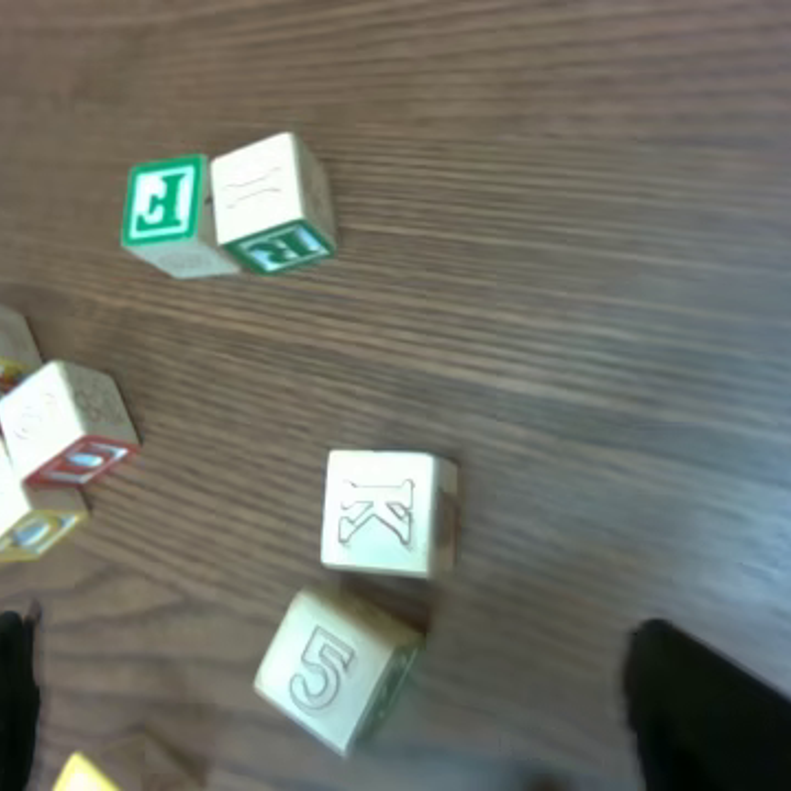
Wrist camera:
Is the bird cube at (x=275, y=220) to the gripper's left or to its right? Left.
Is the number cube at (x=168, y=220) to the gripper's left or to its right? Left.
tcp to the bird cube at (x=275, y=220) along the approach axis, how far Approx. 14.6cm.
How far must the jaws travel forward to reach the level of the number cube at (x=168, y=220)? Approx. 16.3cm.
